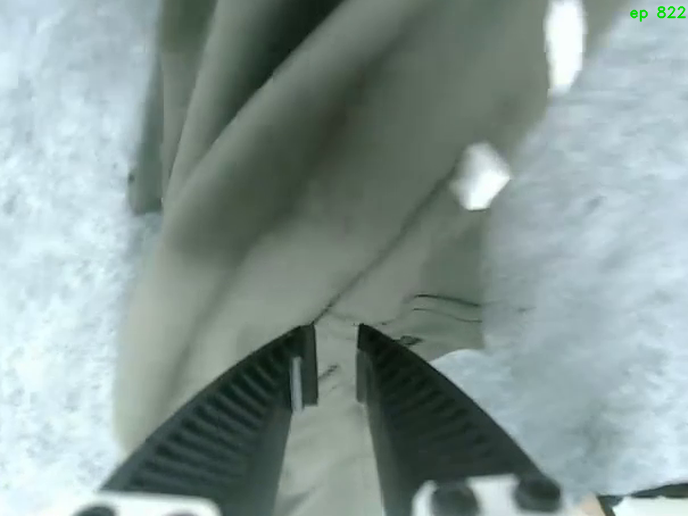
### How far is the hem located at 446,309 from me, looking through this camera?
196mm.

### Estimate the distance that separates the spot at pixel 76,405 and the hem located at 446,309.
164mm.

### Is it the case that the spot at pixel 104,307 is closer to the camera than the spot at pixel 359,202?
No.

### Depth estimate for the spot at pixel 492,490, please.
76mm.

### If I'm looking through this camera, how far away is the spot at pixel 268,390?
108mm.

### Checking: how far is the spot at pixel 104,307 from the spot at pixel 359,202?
113mm.

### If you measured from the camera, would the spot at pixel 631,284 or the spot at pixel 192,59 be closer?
The spot at pixel 192,59.

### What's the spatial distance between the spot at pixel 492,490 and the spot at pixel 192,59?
144mm.

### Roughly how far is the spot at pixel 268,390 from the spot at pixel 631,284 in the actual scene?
159mm.

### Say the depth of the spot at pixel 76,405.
225mm.

